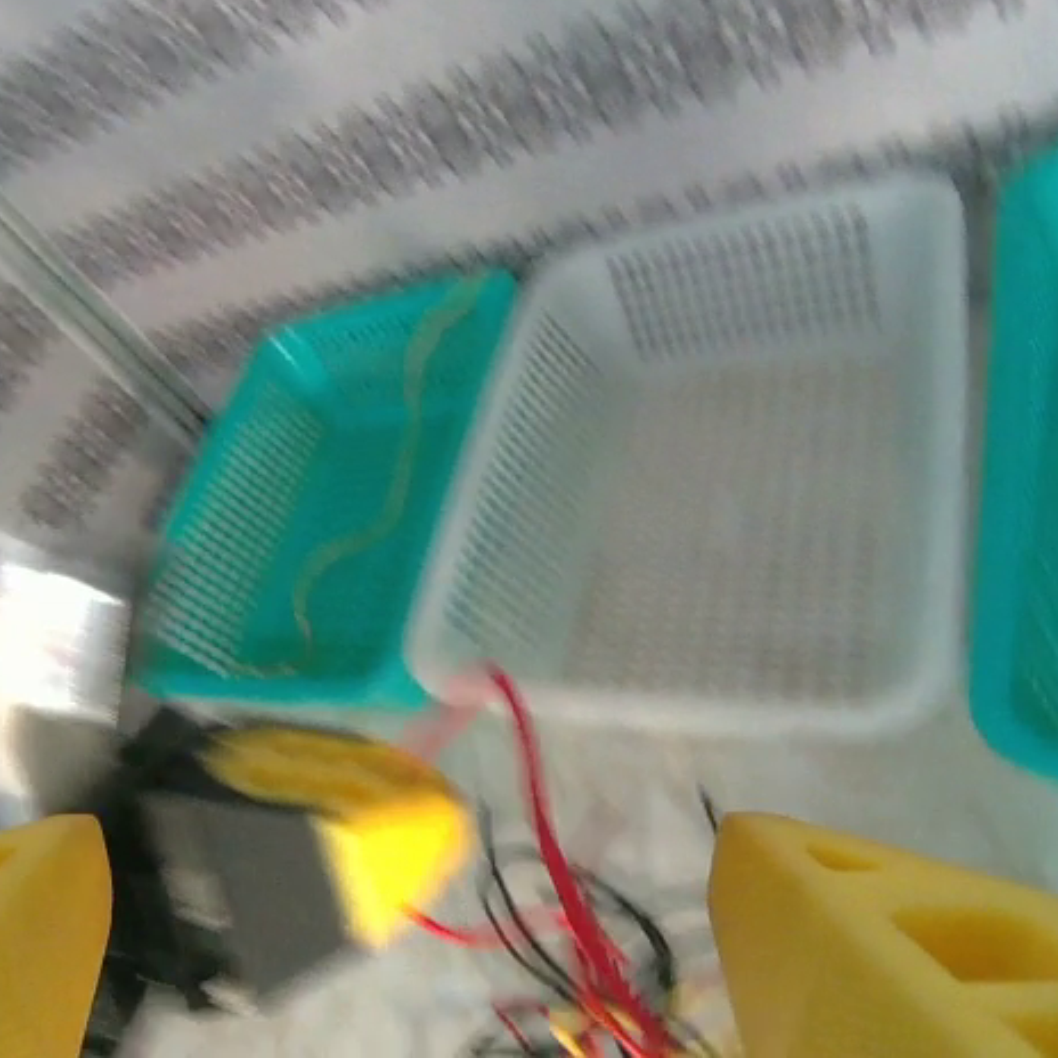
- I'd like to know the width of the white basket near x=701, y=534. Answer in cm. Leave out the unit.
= 26.8
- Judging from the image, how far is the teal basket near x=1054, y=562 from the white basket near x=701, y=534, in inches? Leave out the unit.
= 7.5
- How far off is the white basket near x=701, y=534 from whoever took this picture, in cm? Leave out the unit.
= 56.2
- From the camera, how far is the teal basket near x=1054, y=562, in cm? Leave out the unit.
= 41.1
